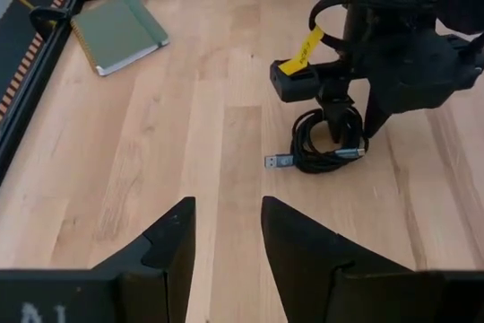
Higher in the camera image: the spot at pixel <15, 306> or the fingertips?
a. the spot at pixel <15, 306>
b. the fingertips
b
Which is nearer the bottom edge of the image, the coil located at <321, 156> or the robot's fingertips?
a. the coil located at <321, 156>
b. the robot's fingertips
b
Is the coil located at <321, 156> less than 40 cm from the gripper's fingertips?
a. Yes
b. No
a
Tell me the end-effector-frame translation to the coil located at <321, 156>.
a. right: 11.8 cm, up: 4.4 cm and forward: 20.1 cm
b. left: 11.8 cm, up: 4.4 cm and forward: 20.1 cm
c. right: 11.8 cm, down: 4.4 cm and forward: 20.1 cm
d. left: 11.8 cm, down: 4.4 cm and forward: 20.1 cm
c
